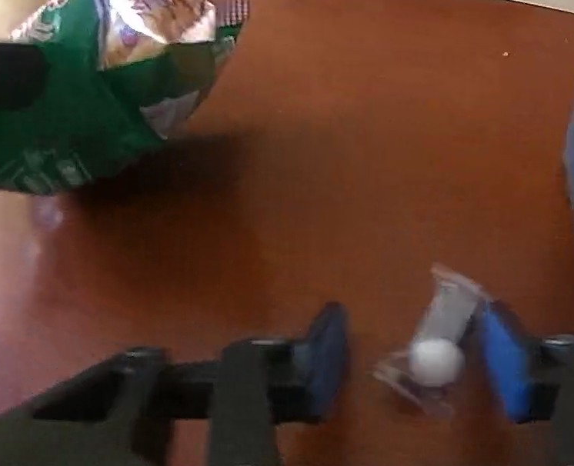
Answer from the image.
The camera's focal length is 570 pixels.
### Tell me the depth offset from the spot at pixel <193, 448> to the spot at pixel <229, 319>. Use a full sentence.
Taking the spot at pixel <193, 448> as the reference, the spot at pixel <229, 319> is farther away by 5.4 centimeters.

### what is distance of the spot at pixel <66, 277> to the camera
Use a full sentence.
In this image, the depth of the spot at pixel <66, 277> is roughly 20.6 centimeters.

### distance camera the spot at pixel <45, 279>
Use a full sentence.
The spot at pixel <45, 279> lies at roughly 20.7 centimeters from the camera.

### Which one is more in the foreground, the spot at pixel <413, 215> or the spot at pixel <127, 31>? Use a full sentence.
In this photo, of the spot at pixel <413, 215> and the spot at pixel <127, 31>, the one closer to the camera is the spot at pixel <127, 31>.

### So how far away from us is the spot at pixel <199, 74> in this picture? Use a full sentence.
The range from the camera to the spot at pixel <199, 74> is 18.3 centimeters.

